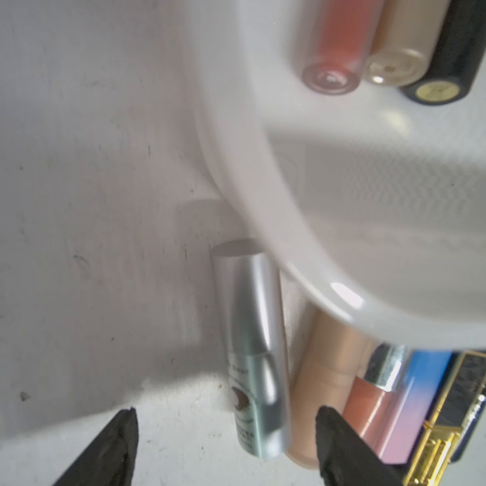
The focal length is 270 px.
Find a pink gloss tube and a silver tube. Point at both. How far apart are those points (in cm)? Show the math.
Pink gloss tube: pixel (348, 22), depth ~ 8.5 cm
Silver tube: pixel (245, 270), depth ~ 8.7 cm
Gap across the image ~ 7.9 cm
Depth gap = 8.7 - 8.5 = 0.2 cm
Distance = sqrt(gap across the image**2 + depth gap**2) = sqrt(7.9**2 + 0.2**2) = 7.9 cm
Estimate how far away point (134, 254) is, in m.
0.098
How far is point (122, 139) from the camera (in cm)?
8.9
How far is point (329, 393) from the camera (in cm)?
11.4
